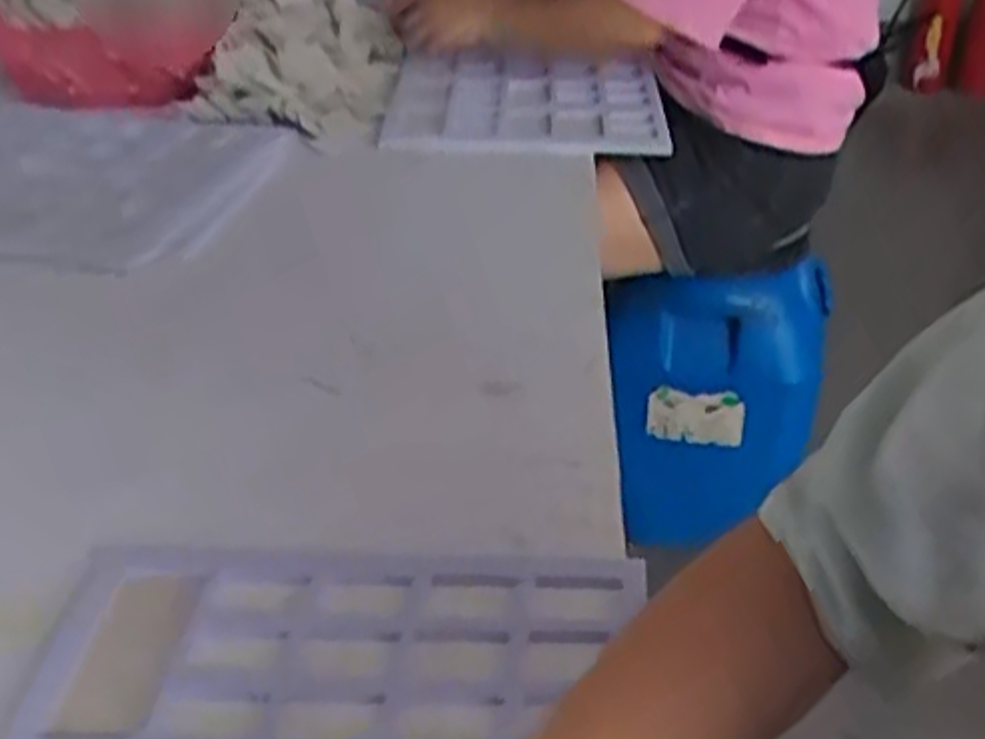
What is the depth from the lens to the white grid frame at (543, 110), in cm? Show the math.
Opposite edges: (390, 97), (664, 110)
Actual span across the view ≈ 35.3 cm
Span in the image = √((664 − 390)² + (110 − 97)²) = 274 px
Focal length ≈ 1120 px
Depth = focal length × actual span / span in the image = 1120 × 35.3 / 274 = 144.3 cm
